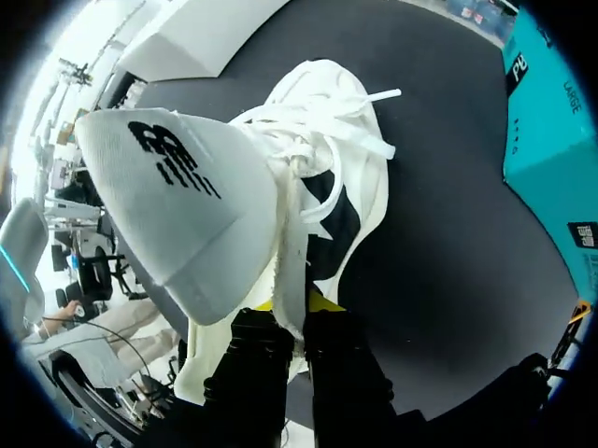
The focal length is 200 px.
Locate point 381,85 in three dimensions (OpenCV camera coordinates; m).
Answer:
(0.087, -0.142, 0.161)

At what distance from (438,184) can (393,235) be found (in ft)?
0.212

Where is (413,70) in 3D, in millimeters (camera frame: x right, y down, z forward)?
(130, -170, 148)

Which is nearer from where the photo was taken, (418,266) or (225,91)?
(418,266)

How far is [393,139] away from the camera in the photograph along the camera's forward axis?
158 millimetres

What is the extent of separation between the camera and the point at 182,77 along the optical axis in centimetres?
26.8

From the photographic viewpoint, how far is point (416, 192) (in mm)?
151

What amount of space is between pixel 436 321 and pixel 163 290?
0.377 metres

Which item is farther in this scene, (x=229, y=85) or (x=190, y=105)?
(x=190, y=105)

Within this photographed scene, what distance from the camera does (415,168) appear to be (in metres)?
0.152

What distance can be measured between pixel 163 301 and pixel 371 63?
1.509 ft

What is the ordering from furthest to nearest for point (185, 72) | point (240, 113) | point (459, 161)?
point (185, 72) → point (240, 113) → point (459, 161)

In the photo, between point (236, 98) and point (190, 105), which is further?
point (190, 105)

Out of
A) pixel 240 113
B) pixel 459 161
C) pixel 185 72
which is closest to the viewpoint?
pixel 459 161

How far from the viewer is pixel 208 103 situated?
0.236m

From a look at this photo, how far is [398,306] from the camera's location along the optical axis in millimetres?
151

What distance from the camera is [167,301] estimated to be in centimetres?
25.4

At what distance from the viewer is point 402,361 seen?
0.144 meters

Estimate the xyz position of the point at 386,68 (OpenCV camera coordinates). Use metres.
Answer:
(0.098, -0.171, 0.159)

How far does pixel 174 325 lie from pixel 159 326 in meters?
1.390

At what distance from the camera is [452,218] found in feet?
0.455

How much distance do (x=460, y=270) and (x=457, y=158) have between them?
10.5 cm

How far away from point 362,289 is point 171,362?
2136 millimetres
